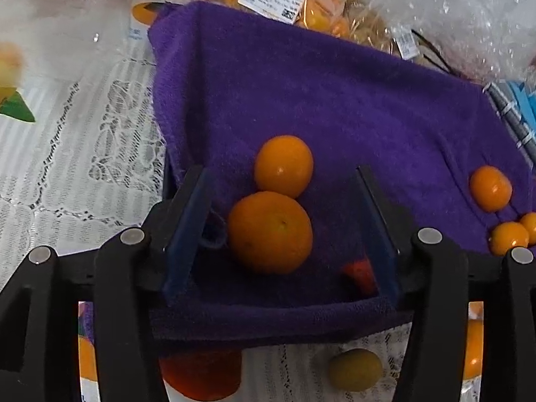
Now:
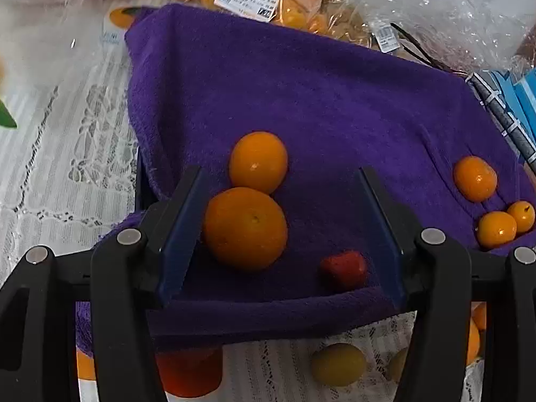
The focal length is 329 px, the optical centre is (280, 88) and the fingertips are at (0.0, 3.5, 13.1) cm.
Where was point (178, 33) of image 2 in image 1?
[203, 31]
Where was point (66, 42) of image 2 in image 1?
[89, 36]
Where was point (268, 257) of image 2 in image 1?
[293, 263]
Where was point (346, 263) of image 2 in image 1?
[368, 270]
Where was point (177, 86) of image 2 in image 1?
[202, 86]
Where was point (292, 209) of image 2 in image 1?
[317, 214]
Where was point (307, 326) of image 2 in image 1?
[325, 332]
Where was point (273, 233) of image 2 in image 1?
[298, 239]
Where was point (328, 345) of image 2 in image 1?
[346, 351]
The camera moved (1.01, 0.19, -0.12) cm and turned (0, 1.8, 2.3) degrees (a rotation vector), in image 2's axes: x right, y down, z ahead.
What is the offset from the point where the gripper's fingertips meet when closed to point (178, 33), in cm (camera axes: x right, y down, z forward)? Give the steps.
In image 1: (203, 31)
Lens distortion: too large to triangulate
Estimated depth ≈ 22.2 cm
Right of the camera ≈ -7.2 cm
Down from the camera ≈ -3.9 cm
From the fingertips = (right, down, depth) - fingertips = (-7.2, -3.9, 22.2) - (0.0, 3.5, 13.1) = (-7.2, -7.4, 9.1) cm
Between the fingers? no
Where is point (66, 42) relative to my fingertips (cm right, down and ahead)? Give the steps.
In image 1: (89, 36)
Lens distortion: too large to triangulate
Estimated depth ≈ 20.7 cm
Right of the camera ≈ -16.0 cm
Down from the camera ≈ -3.4 cm
From the fingertips = (right, down, depth) - fingertips = (-16.0, -3.4, 20.7) - (0.0, 3.5, 13.1) = (-16.0, -6.9, 7.6) cm
Between the fingers? no
